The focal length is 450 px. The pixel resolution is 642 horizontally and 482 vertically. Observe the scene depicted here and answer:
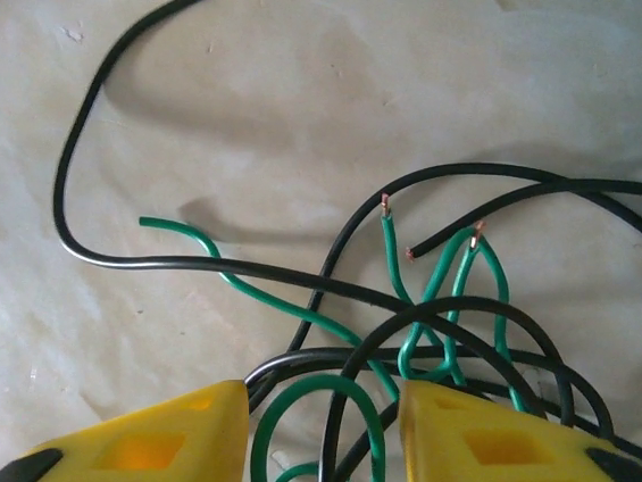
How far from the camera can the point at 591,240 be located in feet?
0.40

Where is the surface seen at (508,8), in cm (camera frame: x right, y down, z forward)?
(5.1, -6.4, 12.0)

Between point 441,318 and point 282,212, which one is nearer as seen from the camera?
point 441,318

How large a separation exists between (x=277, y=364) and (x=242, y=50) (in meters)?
0.10

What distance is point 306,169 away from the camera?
5.29 inches

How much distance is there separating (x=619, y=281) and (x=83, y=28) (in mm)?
180

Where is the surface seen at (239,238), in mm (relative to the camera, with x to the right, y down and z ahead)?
(-26, -1, 140)

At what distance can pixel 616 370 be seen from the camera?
0.403 ft

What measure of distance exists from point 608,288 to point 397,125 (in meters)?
0.07

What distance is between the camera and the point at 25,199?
0.502 feet

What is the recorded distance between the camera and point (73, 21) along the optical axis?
14.5 cm

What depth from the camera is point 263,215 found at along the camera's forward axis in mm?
138

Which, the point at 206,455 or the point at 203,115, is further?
the point at 203,115

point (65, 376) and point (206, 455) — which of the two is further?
point (65, 376)

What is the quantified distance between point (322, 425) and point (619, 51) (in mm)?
136

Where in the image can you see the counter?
[299,93]

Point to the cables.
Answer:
[447,312]

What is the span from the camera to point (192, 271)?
144mm

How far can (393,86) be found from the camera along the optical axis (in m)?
0.13
